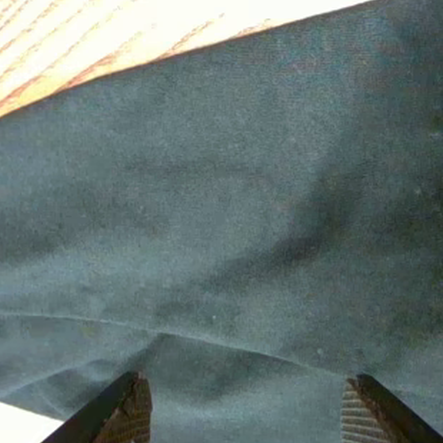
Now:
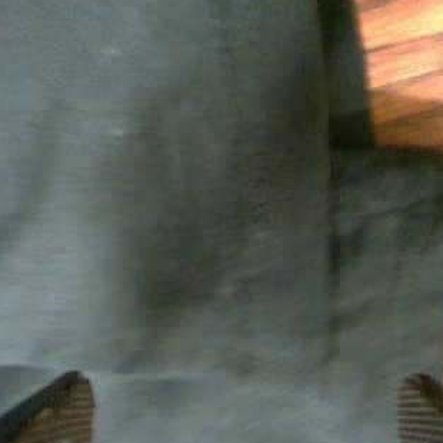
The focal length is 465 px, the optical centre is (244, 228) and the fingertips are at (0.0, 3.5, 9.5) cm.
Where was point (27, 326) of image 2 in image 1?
[286, 326]
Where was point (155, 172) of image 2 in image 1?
out of view
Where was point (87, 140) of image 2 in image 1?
[390, 193]
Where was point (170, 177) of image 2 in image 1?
out of view
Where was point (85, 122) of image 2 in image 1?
[391, 179]
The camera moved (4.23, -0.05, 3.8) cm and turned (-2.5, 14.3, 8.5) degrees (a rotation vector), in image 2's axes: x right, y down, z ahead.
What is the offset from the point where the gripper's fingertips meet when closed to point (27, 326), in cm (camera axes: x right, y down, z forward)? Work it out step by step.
In image 1: (286, 326)
Lens distortion: small
With the camera's turn undone = (286, 326) rotated by (2.5, -14.3, -8.5) degrees = (182, 307)
Parallax in x = 182 − 27 = 155 px
Pixels from centre = 182 − 244 = -62 px
Depth = (focal length × move right − pixels from centre × move ahead) / parallax = (465 × 4.23 − (-62) × 3.8) / 155 = (1966.95 − (-235.6)) / 155 = 2202.55 / 155 = 14.2 cm
Right of the camera = (x − centre x) × depth / focal length = (27 − 244) × 14.2 / 465 = -6.6 cm
Down from the camera = (y − centre y) × depth / focal length = (326 − 228) × 14.2 / 465 = 3.0 cm
Offset = (right, down, depth) − fingertips = (-6.6, 3.0, 14.2) − (0.0, 3.5, 9.5) = (-6.6, -0.5, 4.7) cm
Would closing now pinch that exact spot? no
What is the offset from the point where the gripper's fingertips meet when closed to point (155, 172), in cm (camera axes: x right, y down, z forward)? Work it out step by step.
In image 1: out of view, so can't triangulate
Estimated depth ≈ 11.9 cm
Right of the camera = (x − centre x) × depth / focal length = (155 − 244) × 11.9 / 465 = -2.3 cm
Down from the camera = (y − centre y) × depth / focal length = (172 − 228) × 11.9 / 465 = -1.4 cm
Offset = (right, down, depth) − fingertips = (-2.3, -1.4, 11.9) − (0.0, 3.5, 9.5) = (-2.3, -4.9, 2.4) cm
Would closing now pinch that exact spot? no
